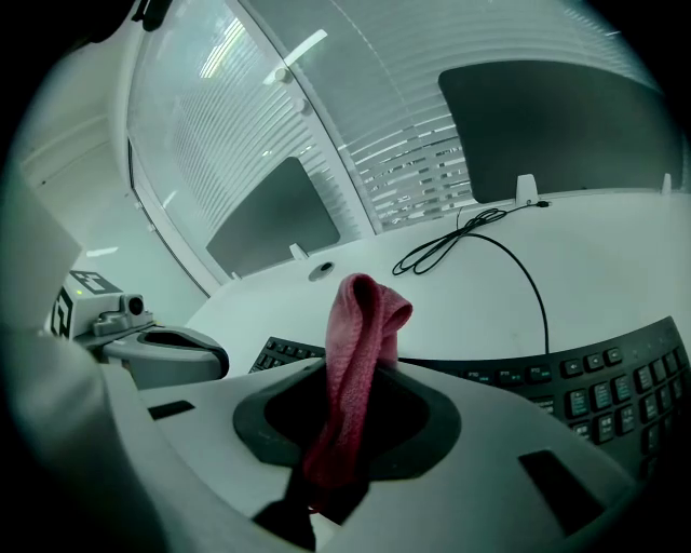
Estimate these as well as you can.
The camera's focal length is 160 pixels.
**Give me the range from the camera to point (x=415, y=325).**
6.1 in or so.

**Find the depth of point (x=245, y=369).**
Looks like 8.5 in.

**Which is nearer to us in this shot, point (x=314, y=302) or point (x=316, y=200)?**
Point (x=314, y=302) is closer.

